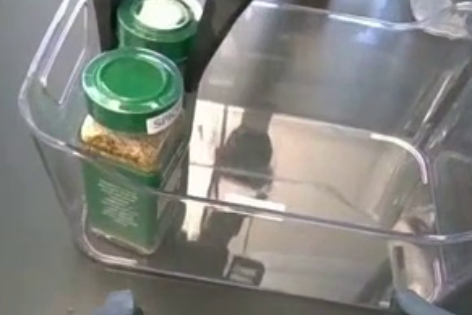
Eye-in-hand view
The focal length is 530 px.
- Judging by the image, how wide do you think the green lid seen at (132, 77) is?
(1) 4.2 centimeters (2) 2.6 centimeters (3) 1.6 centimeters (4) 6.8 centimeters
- 1
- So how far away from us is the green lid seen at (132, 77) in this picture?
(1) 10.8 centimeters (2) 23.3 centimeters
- 2
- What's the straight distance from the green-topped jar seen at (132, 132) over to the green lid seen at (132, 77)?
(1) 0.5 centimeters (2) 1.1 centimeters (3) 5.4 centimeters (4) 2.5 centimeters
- 4
